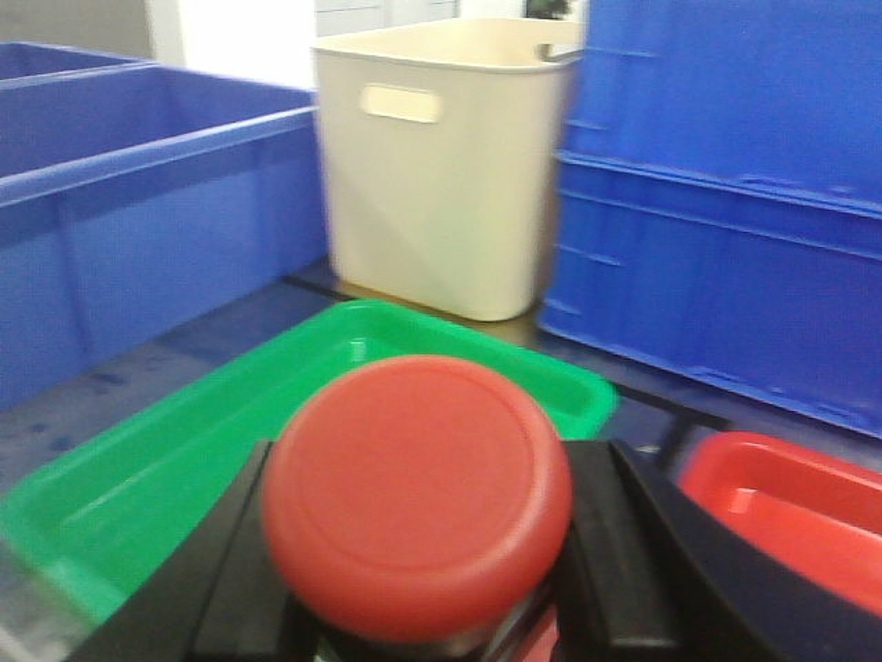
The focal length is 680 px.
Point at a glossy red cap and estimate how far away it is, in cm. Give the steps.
Pixel: (418, 488)
Opposite edges: (263, 499), (571, 499)
Size in pixels = 571 - 263 = 308 px
Real size ~ 3.9 cm
Distance from the camera = focal length * real size / size in pixels = 680 * 3.9 / 308 = 8.6 cm
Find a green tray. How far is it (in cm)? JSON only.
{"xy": [97, 517], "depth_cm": 41.2}
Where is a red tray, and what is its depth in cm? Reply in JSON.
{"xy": [804, 504], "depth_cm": 42.9}
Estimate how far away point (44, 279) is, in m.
0.502
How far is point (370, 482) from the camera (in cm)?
8.6
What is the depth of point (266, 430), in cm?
49.0
